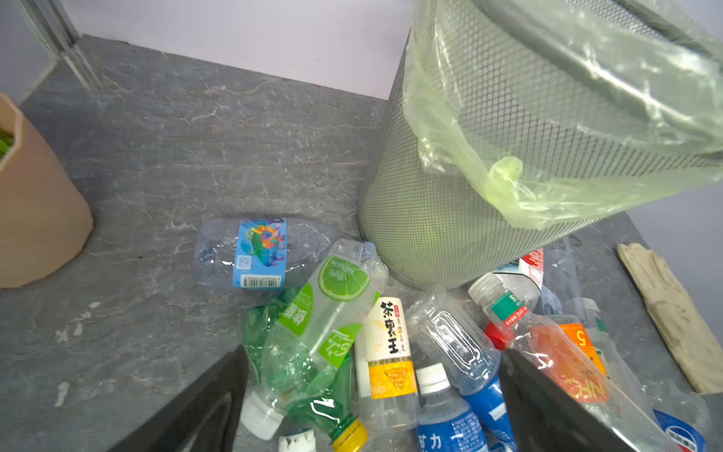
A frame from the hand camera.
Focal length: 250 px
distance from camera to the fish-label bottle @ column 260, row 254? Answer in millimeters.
It's about 256 millimeters away.

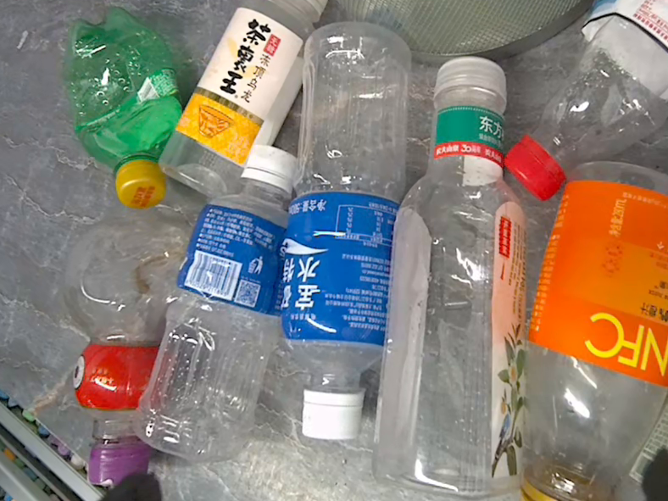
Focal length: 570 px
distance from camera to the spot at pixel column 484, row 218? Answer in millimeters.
It's about 270 millimeters away.

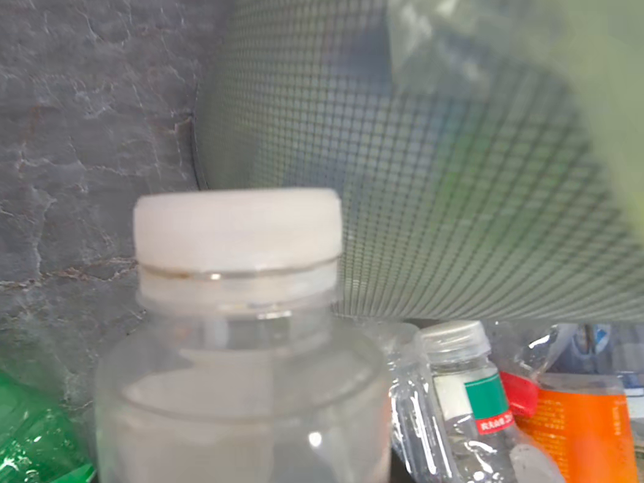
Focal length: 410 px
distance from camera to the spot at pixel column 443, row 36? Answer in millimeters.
It's about 67 millimeters away.

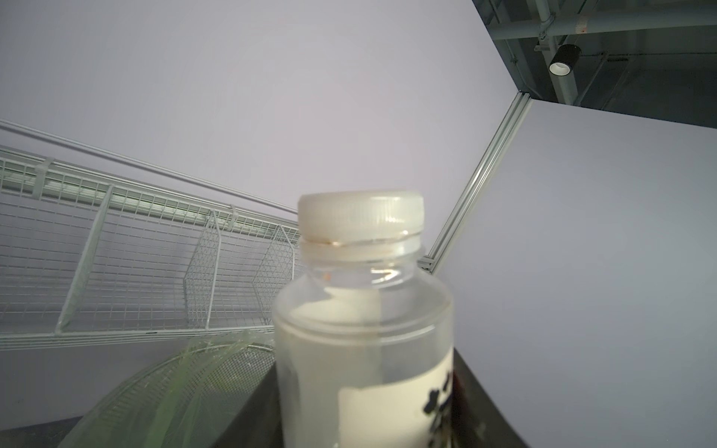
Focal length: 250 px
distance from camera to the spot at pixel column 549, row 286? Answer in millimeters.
It's about 616 millimeters away.

